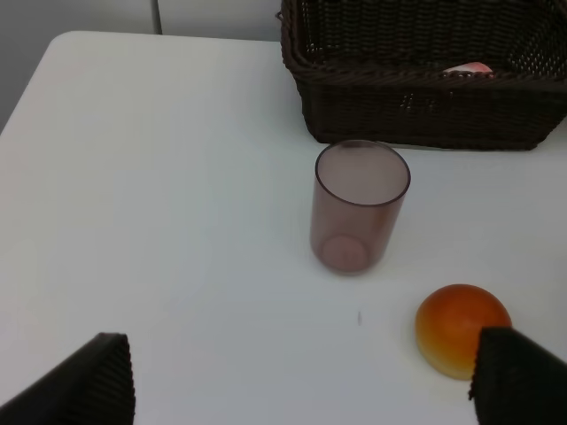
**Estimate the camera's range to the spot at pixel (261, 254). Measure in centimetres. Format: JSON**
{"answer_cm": 46.9}

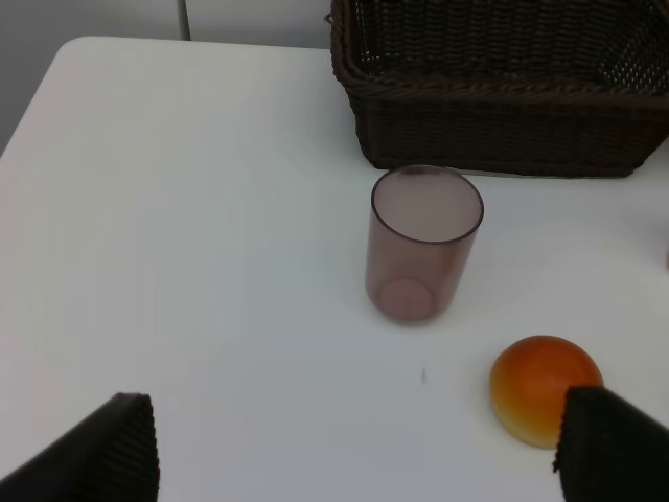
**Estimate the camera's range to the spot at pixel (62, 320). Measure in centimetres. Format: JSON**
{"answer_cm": 44.8}

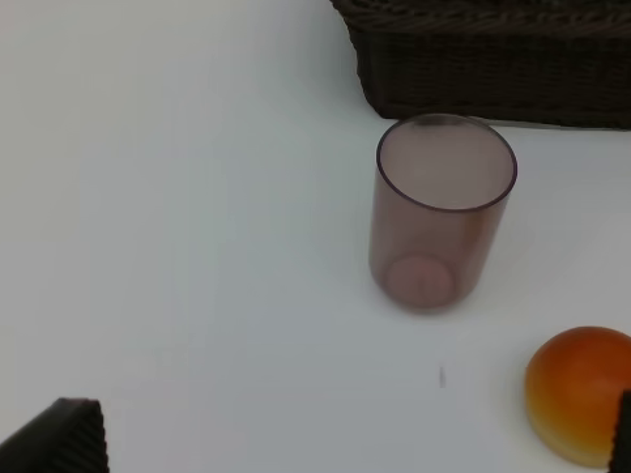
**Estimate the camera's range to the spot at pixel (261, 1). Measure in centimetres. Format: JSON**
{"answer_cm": 64.6}

